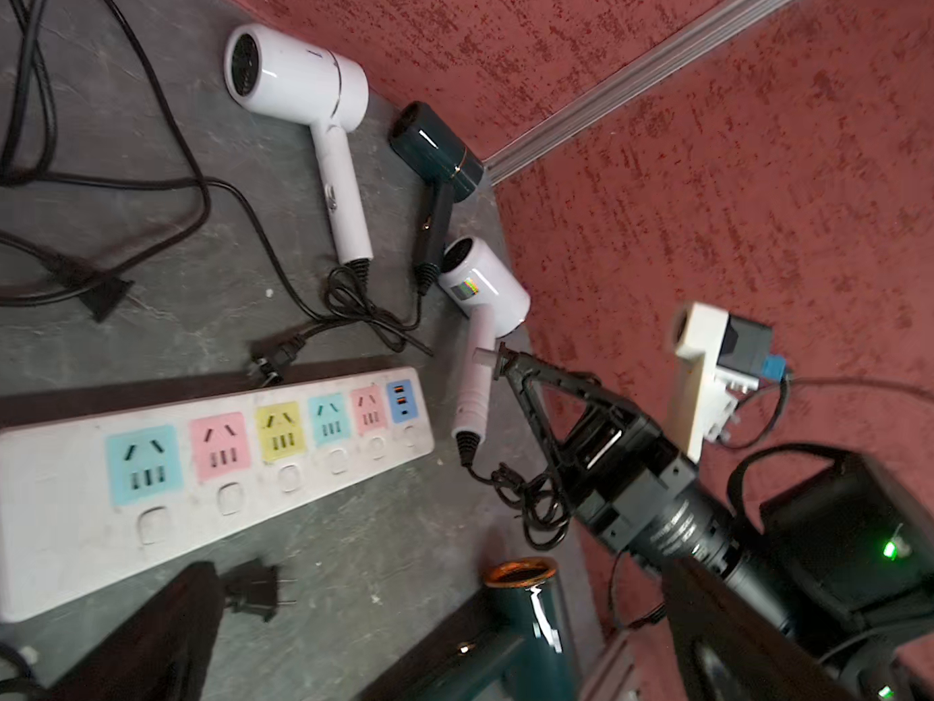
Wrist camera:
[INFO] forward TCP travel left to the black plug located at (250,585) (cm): 12
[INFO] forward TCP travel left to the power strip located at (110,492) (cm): 11
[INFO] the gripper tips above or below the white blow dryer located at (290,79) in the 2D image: below
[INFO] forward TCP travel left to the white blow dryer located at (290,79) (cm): 37
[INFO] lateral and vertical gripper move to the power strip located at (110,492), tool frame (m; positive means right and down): [-0.17, 0.09]
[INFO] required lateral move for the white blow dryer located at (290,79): left
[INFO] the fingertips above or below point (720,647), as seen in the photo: above
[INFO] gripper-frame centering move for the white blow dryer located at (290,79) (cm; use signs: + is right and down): [-13, -9]
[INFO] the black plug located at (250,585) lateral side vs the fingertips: left
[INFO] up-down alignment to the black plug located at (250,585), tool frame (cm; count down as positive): 18
